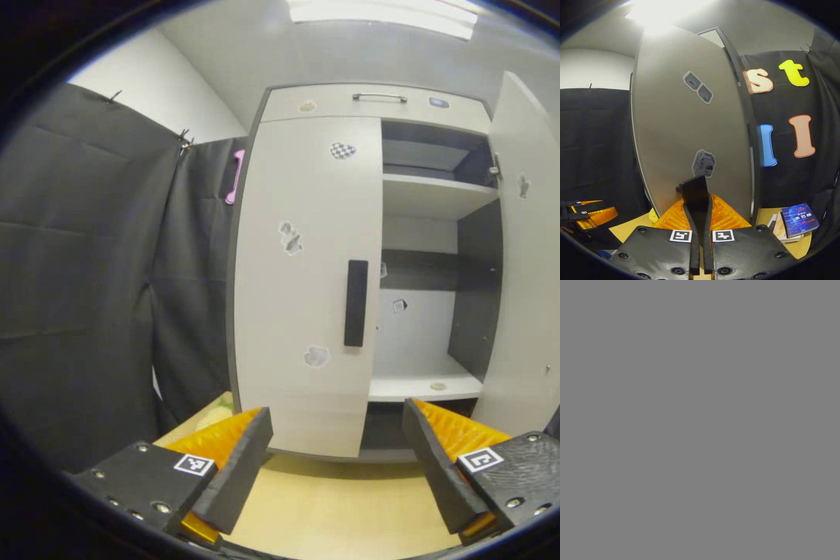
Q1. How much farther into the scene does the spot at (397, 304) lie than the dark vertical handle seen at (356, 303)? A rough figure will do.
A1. 27 cm farther.

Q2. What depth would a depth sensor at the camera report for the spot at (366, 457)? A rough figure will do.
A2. It's roughly 40 cm from the lens.

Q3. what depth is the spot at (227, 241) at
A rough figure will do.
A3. I'd estimate 103 cm.

